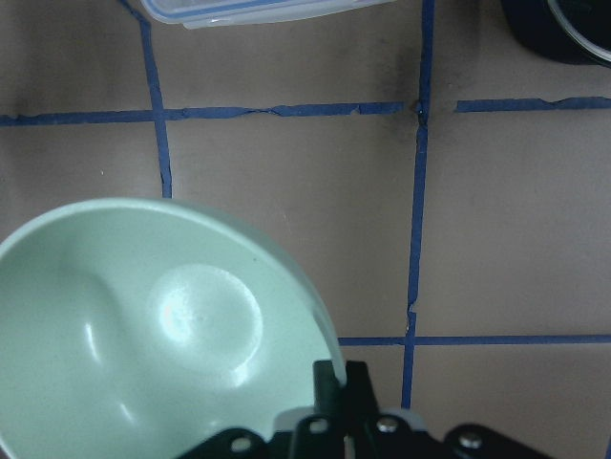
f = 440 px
Query: How much farther into the scene does the spot at (490,91) lie than the spot at (197,285) (inches)? Round it.
Result: Roughly 7 inches farther from the camera.
Query: Camera-to-spot at (263,391) range (inches)? Round it.
Result: 8 inches or so.
Query: Which is more close to camera, the spot at (114,250) or the spot at (273,82)?
Result: The closer one is the spot at (114,250).
Query: What's the depth to the spot at (143,307) (inches)? Round it.
Result: That's 8 inches.
